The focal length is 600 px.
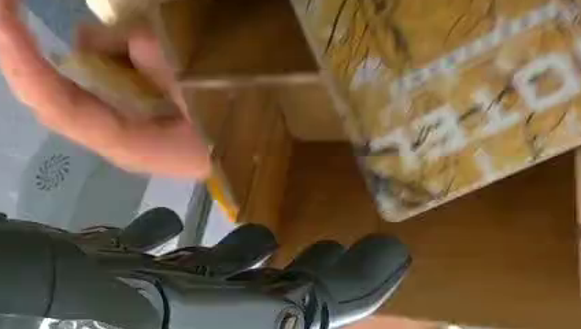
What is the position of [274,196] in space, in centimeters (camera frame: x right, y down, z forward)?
(-0.5, 1.0, 19.0)

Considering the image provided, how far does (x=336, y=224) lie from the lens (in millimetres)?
184

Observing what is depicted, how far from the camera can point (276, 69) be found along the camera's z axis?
130mm

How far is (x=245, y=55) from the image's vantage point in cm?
13.7

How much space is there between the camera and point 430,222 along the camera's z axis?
0.174 meters

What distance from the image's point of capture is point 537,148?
0.080m

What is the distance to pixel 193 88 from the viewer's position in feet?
0.470

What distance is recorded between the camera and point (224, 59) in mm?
138

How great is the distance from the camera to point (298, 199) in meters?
0.192

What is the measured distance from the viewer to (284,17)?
13.9 centimetres
